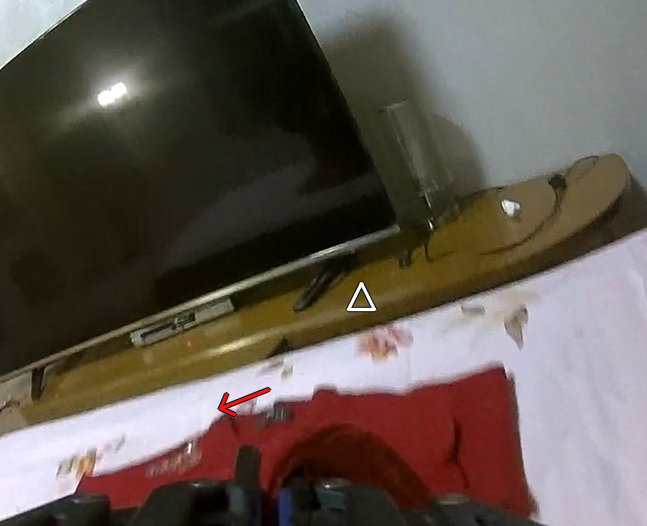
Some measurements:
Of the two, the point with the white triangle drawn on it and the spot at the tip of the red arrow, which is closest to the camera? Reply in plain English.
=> The spot at the tip of the red arrow is nearer the lens.
